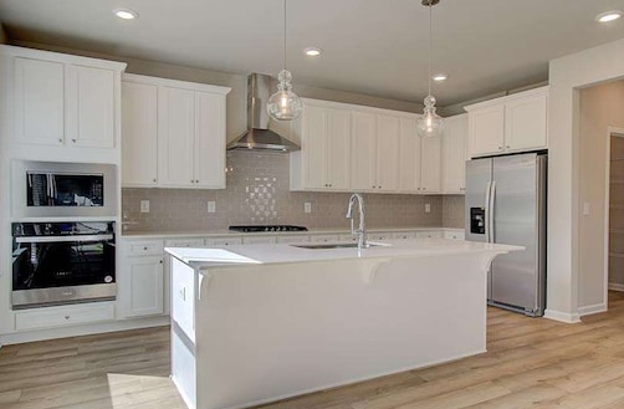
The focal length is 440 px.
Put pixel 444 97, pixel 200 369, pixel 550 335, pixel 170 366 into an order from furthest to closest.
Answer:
pixel 444 97
pixel 550 335
pixel 170 366
pixel 200 369

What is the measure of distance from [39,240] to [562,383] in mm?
4043

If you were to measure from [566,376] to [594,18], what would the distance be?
2.74m

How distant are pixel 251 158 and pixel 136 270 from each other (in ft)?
6.26

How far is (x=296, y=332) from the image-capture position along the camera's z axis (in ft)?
8.90

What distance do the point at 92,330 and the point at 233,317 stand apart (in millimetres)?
2162

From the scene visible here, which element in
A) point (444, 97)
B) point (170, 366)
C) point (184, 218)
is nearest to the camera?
point (170, 366)

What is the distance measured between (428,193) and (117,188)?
161 inches

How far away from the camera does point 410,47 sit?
166 inches

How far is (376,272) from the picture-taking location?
297 cm

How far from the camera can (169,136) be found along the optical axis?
4.46 m

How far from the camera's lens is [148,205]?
4.69 metres

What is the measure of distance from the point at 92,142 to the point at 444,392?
135 inches

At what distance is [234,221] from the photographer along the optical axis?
5.15 metres

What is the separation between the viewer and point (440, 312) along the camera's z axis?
330 cm

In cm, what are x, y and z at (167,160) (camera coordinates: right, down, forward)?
(-146, -44, 445)

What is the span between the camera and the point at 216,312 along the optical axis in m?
2.45

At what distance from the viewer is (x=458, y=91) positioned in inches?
230

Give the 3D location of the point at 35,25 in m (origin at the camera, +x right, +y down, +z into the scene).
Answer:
(-2.32, -1.50, 3.72)

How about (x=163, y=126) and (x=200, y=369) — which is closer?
(x=200, y=369)

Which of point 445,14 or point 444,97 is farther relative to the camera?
point 444,97

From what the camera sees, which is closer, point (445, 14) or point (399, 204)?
point (445, 14)

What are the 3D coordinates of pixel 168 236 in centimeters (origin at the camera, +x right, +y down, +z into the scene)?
(-136, 31, 417)
